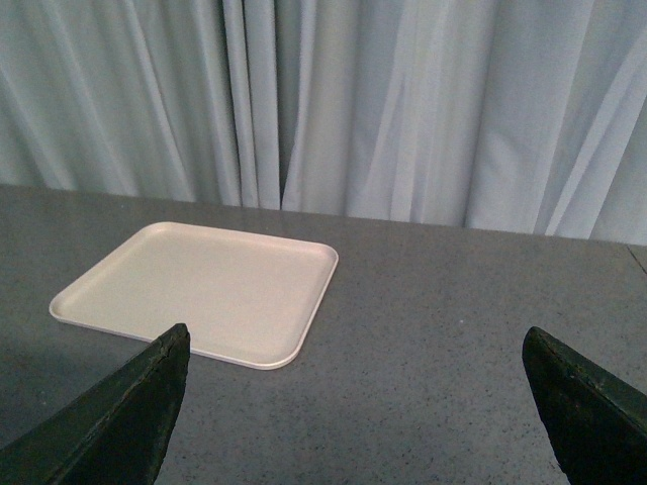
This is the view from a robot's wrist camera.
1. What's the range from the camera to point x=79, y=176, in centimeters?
The depth is 76.5 cm.
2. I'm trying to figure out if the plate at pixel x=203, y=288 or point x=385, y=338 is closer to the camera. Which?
Point x=385, y=338 is closer.
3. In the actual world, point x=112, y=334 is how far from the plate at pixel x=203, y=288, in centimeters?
11.4 cm
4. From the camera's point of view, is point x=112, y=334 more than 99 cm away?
no
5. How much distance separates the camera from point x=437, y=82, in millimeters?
I'd estimate 510 mm.
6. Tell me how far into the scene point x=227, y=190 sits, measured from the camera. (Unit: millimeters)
Estimated at 676 mm.
